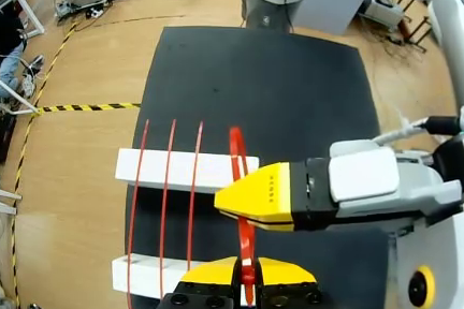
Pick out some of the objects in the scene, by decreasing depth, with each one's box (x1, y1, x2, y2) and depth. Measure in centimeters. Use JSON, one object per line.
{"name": "white rectangular block", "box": [115, 148, 259, 193], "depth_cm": 41.3}
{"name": "white rectangular block", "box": [112, 253, 247, 307], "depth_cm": 34.8}

